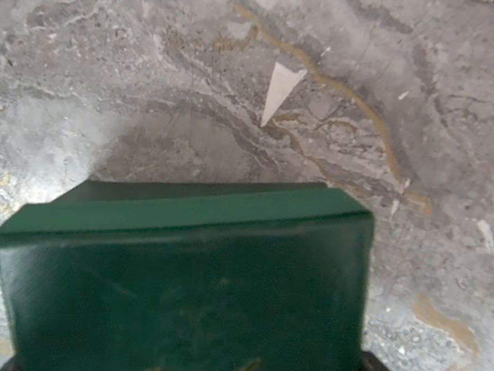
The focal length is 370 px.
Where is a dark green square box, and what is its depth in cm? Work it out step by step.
Position in the image: (180, 284)
Endpoints: (12, 340), (361, 340)
Size in the image = 361 − 12 = 349 px
True size ≈ 7.9 cm
Depth = focal length × true size ÷ size in the image = 370 × 7.9 ÷ 349 = 8.4 cm
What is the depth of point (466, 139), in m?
0.117
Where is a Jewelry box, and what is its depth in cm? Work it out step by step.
Position in the image: (185, 323)
Endpoints: (12, 340), (361, 340)
Size in the image = 361 − 12 = 349 px
True size ≈ 7.9 cm
Depth = focal length × true size ÷ size in the image = 370 × 7.9 ÷ 349 = 8.4 cm
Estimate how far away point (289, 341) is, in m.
0.086
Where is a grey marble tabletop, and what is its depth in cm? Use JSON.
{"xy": [89, 36], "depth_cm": 11.9}
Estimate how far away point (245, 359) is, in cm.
8.7
